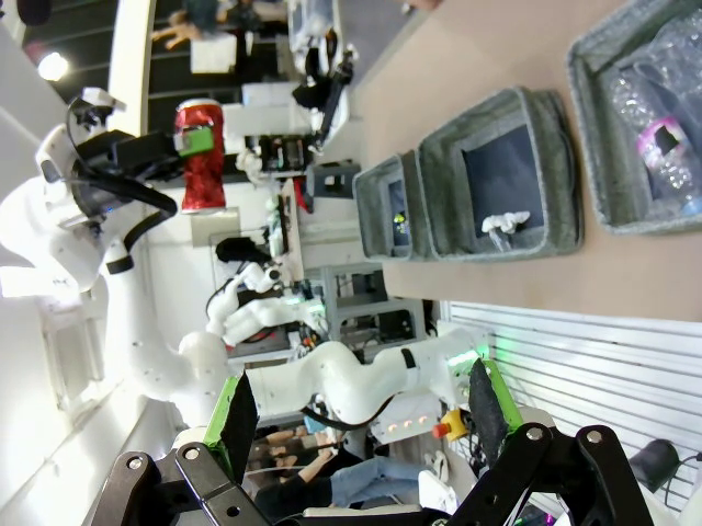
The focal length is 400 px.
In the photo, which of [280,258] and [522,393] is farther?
[280,258]

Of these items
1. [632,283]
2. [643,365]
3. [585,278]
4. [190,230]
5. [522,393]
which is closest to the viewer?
[632,283]

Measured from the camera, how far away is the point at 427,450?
2.956 metres

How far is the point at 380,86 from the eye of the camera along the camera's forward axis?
98.8 centimetres

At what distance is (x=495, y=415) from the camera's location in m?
0.111

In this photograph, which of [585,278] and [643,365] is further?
[643,365]

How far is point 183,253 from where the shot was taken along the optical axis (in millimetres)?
5603

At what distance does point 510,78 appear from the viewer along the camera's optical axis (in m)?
0.540

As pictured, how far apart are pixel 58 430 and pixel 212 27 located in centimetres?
434.3

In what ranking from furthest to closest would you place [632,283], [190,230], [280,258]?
[190,230] → [280,258] → [632,283]

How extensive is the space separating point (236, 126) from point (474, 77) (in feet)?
13.995

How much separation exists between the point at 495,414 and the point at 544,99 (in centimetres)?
49.1

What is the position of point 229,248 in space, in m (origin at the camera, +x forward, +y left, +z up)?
(5.912, 1.782, 0.377)

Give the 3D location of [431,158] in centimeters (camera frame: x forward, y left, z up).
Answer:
(70.3, -15.3, 20.9)

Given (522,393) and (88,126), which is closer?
(88,126)

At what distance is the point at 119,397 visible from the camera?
3.041m

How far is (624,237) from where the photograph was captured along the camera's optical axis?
15.82 inches

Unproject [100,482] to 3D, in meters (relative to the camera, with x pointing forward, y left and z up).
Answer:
(2.102, 1.684, -1.430)

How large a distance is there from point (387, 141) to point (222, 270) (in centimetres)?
521.6

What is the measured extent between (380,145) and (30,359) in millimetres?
2167

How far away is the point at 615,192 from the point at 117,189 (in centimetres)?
55.8

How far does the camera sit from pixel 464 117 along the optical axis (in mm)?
575

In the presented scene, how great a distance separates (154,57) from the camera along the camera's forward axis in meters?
4.875
